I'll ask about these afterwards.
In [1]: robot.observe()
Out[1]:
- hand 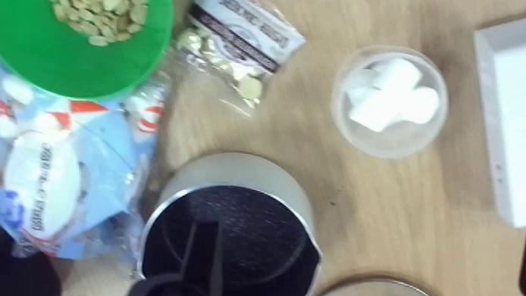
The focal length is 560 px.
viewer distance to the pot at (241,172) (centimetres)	51.7
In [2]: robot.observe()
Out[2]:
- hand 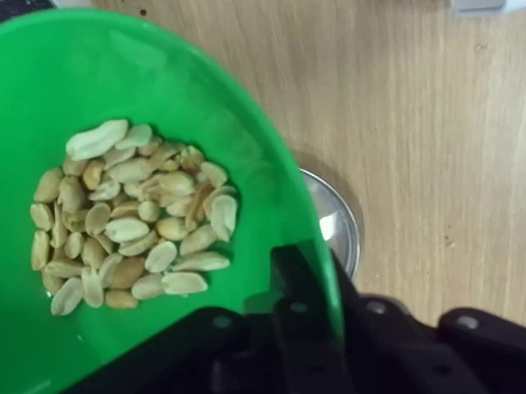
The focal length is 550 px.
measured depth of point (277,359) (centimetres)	10.8
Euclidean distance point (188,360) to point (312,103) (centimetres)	25.7
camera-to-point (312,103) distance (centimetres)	34.1
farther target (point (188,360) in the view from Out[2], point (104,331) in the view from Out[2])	point (104,331) in the view from Out[2]
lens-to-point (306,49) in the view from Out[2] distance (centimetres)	32.3
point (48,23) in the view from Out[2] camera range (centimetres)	14.6
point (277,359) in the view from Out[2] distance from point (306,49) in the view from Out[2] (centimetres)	24.6
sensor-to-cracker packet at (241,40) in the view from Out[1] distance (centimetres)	50.7
